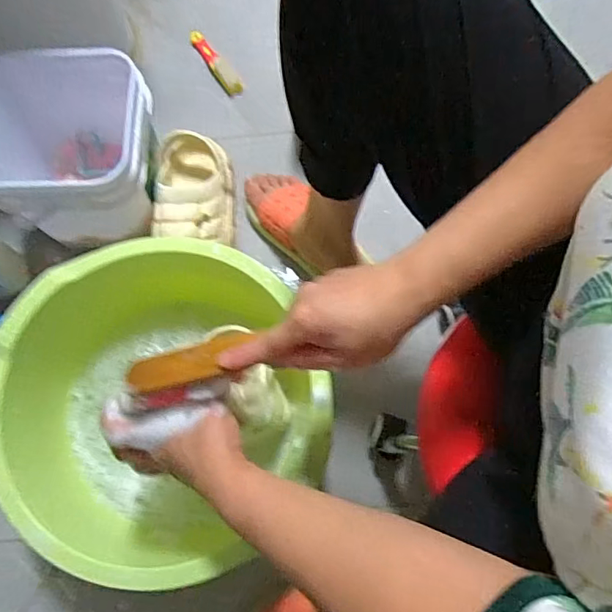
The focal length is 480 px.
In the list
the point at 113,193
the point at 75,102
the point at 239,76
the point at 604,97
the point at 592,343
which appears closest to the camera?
the point at 592,343

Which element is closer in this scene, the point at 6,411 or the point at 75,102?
the point at 6,411

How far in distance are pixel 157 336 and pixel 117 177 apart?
0.22m

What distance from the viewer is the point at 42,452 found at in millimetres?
528

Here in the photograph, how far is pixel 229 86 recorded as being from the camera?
0.86 meters

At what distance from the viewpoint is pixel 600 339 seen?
8.79 inches

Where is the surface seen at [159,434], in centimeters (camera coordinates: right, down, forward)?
(-12.5, 11.0, 40.7)

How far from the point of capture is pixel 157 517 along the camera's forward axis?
0.59 metres

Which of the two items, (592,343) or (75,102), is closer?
(592,343)

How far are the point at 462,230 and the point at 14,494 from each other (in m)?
0.49

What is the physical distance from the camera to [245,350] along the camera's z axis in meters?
0.37

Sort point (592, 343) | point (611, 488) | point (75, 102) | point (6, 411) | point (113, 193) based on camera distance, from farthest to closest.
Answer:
point (75, 102) → point (113, 193) → point (6, 411) → point (592, 343) → point (611, 488)

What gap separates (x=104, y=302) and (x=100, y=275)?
4.7 cm

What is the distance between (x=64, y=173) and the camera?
75.6cm

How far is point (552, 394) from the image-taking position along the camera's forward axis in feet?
0.84

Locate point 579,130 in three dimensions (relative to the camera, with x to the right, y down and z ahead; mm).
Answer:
(169, -109, 308)

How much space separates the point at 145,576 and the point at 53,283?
33.4 centimetres

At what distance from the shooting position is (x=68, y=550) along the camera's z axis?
464 millimetres

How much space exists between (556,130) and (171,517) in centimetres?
57.4

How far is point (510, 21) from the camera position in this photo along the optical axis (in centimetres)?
37.2

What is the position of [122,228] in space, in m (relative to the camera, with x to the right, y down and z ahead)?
(-0.260, -0.110, 0.678)

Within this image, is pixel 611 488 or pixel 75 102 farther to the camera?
pixel 75 102

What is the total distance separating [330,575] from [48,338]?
44.8 centimetres
